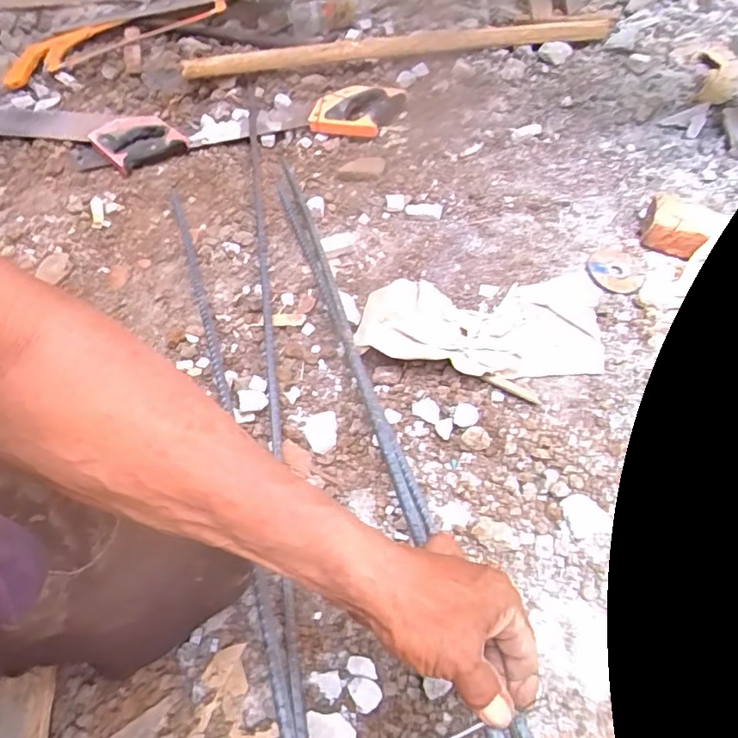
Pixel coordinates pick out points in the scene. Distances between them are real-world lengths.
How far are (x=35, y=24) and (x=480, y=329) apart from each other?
44.67 inches

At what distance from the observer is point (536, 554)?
0.508 metres

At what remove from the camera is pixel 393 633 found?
294 mm

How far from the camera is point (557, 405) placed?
0.604m

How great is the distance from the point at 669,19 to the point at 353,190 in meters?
0.749

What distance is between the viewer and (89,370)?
0.261 meters

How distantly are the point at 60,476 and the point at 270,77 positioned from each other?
2.916 ft

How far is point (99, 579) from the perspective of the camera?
0.374 metres

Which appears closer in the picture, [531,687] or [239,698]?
[531,687]

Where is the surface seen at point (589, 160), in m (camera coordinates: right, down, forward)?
(0.334, -0.315, 0.822)

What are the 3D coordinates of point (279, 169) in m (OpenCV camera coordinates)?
(-0.144, -0.324, 0.880)

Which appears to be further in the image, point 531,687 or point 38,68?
point 38,68

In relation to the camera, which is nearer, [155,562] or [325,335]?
[155,562]

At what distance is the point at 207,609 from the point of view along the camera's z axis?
17.60 inches

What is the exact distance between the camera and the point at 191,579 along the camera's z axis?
0.424 m

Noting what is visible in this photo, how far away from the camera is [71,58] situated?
103.3 cm

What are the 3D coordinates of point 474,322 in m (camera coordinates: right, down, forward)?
(0.128, -0.056, 0.662)

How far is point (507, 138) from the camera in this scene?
2.814ft

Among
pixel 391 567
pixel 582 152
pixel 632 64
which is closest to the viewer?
pixel 391 567

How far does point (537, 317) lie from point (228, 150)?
57.8cm

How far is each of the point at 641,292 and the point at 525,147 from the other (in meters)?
0.313

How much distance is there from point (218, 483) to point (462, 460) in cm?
34.3

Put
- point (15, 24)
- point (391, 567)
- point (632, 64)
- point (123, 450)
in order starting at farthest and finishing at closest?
point (15, 24) → point (632, 64) → point (391, 567) → point (123, 450)
